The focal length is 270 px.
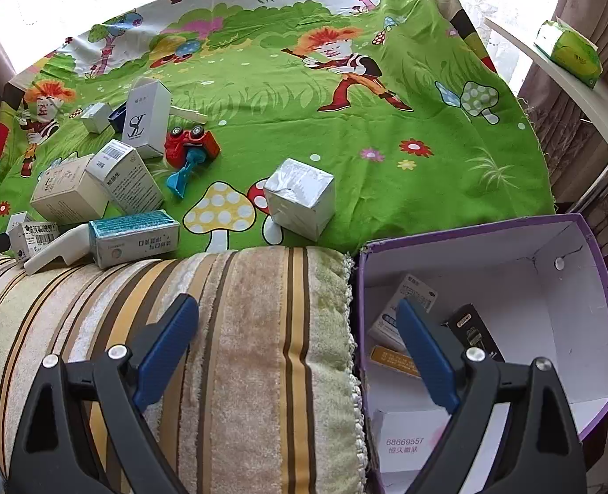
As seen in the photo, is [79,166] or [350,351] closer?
[350,351]

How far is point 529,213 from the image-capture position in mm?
210

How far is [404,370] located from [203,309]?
0.202 m

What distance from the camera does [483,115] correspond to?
0.843 ft

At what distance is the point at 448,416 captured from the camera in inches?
7.70

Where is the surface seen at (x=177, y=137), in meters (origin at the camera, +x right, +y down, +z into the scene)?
(-0.124, -0.104, 0.228)

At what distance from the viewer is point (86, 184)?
198 millimetres

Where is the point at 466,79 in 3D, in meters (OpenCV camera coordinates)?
(0.219, -0.214, 0.259)

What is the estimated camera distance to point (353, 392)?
0.129 metres

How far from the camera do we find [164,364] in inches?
3.10

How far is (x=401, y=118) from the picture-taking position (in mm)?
272

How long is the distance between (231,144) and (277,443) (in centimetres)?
26.3

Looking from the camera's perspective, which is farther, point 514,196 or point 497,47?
point 497,47

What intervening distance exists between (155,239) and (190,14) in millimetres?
555

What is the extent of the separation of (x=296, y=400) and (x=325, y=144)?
226 millimetres

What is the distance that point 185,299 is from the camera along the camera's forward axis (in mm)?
107

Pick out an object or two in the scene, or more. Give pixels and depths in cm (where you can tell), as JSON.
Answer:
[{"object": "white shelf", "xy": [580, 92]}, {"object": "purple bin", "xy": [557, 299]}, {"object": "silver cube", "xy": [298, 197], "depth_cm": 17.4}, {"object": "red toy truck", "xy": [190, 147], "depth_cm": 23.1}, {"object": "green tissue pack", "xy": [569, 53]}, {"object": "tall SL box", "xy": [144, 119], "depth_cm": 22.7}]
